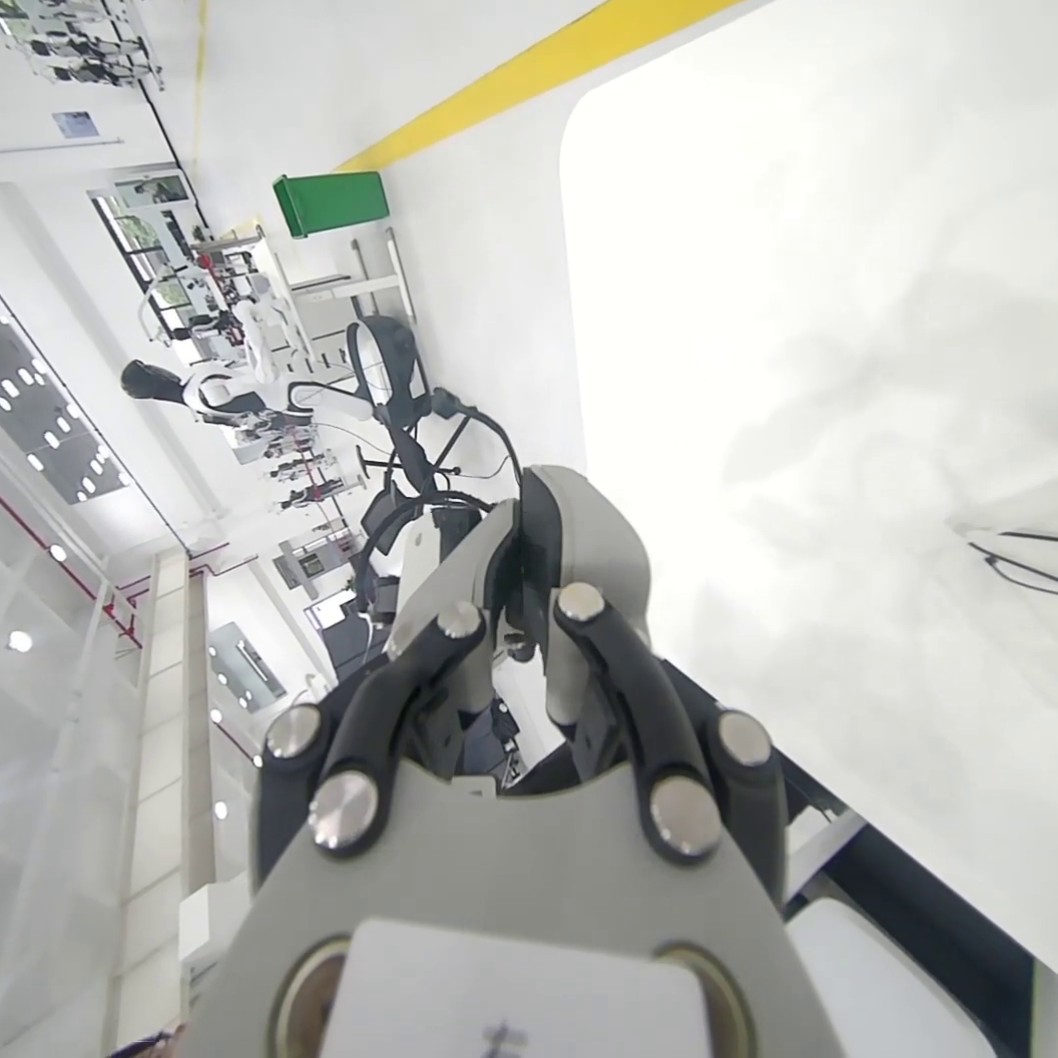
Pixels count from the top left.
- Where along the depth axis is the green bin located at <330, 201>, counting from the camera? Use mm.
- 2137 millimetres
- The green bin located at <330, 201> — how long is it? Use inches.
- 19.7 inches
